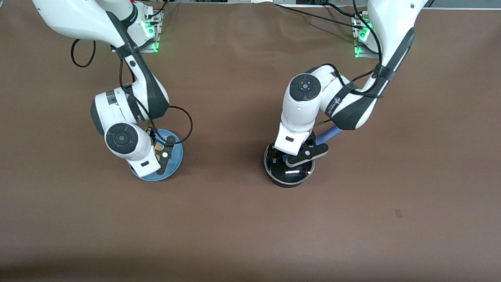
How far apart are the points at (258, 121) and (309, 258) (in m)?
0.523
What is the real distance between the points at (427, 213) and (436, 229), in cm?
5.8
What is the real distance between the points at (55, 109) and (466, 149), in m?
1.570
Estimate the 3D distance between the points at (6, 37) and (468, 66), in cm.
193.8
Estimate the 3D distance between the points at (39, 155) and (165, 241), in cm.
58.2
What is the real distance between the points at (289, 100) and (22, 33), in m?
1.293
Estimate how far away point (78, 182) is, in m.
1.076
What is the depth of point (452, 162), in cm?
110.1
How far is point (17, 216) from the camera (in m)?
1.042
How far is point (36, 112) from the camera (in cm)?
116.6
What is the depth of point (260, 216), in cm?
103.8
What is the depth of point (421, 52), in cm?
125.6
